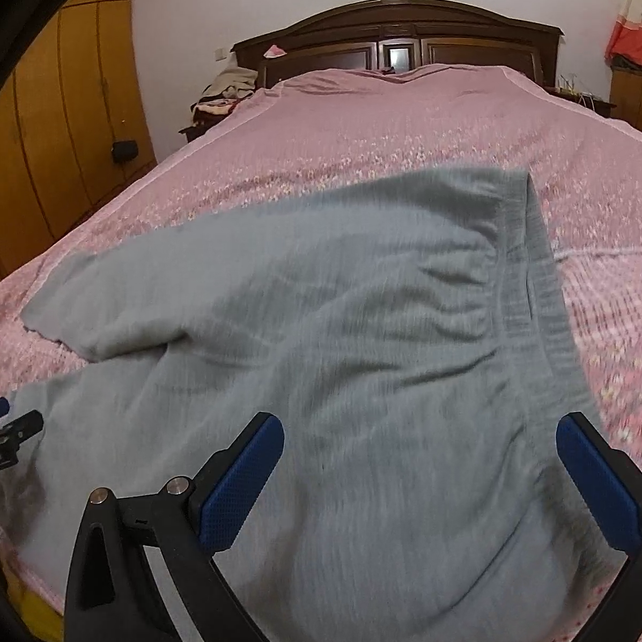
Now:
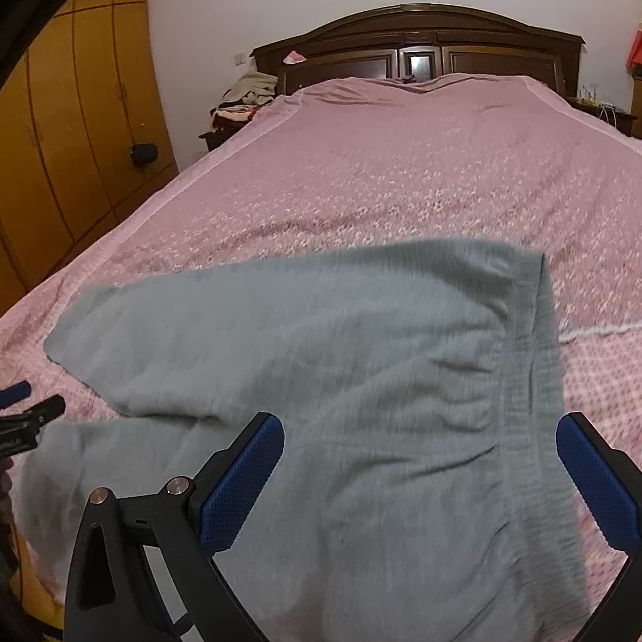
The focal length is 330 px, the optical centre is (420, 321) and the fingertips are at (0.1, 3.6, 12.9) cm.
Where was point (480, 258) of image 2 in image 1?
[465, 183]
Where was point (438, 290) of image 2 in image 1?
[424, 217]
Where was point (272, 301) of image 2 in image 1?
[253, 236]
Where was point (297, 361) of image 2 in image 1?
[277, 276]
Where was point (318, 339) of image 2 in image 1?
[300, 257]
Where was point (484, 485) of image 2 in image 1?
[489, 388]
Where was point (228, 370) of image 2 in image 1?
[203, 297]
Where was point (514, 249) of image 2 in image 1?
[499, 172]
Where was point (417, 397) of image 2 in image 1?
[407, 302]
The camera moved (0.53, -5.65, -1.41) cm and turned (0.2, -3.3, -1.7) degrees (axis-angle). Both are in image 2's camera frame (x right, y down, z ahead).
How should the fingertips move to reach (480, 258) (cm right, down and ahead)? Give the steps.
Match in image 1: (465, 183)
Lens distortion: too large to triangulate
Estimated depth ≈ 24.9 cm
Right of the camera ≈ 4.6 cm
Down from the camera ≈ -4.9 cm
Offset = (right, down, depth) - fingertips = (4.6, -4.9, 24.9) - (0.1, 3.6, 12.9) = (4.5, -8.5, 12.0) cm
Would the fingertips close on that exact spot? no
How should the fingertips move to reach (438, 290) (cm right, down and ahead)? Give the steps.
Match in image 1: (424, 217)
Lens distortion: small
Corrected for the turn = (424, 217) rotated by (-0.2, 3.3, 1.7) degrees = (446, 218)
Disparity in y = 218 - 290 = -72 px
Pixels from centre = 218 - 321 = -103 px
Depth = (focal length × move down - pixels from centre × move ahead) / disparity = (330 × (-5.65) - (-103) × (-1.41)) / (-72) = (-1864.5 - 145.23) / (-72) = -2009.73 / (-72) = 27.9 cm
Right of the camera = (x - centre x) × depth / focal length = (438 - 420) × 27.9 / 330 = 1.5 cm
Down from the camera = (y - centre y) × depth / focal length = (290 - 321) × 27.9 / 330 = -2.6 cm
Offset = (right, down, depth) - fingertips = (1.5, -2.6, 27.9) - (0.1, 3.6, 12.9) = (1.4, -6.2, 15.0) cm
Would the fingertips close on that exact spot? no
